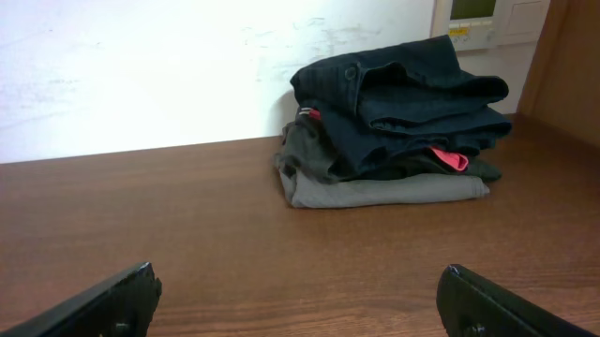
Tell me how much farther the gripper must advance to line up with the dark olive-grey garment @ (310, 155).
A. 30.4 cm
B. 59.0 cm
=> A
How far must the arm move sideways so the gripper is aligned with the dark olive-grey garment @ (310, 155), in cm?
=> right 1.4 cm
